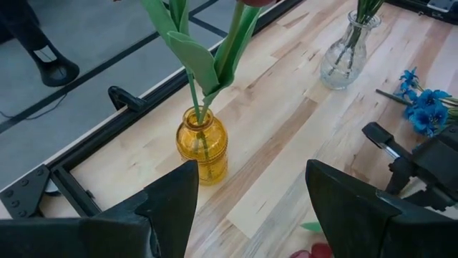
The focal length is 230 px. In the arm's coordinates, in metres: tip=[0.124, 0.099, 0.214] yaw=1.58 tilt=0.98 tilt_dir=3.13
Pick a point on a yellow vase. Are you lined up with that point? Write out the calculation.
Yellow vase: pixel (202, 145)
Spot straight below the gripper: (235, 253)
Gap right in the picture ≈ -0.040 m
Gap up in the picture ≈ 0.097 m
Picture right, in the arm's axes = (cos(yaw), sin(yaw)) = (cos(1.58), sin(1.58)) = (-0.009, 1.000)
Picture up, in the arm's axes = (-sin(yaw), cos(yaw)) = (-1.000, -0.009)
Move = gap right * picture right + gap up * picture up = -0.040 * (-0.009, 1.000) + 0.097 * (-1.000, -0.009) = (-0.097, -0.041) m
Target = tip + move = (0.124, 0.099) + (-0.097, -0.041) = (0.027, 0.058) m
Length of the move = sqrt((-0.097)^2 + (-0.041)^2) = 0.105 m
Lined up (within 0.02 m)? 0.105 >= 0.02, so no
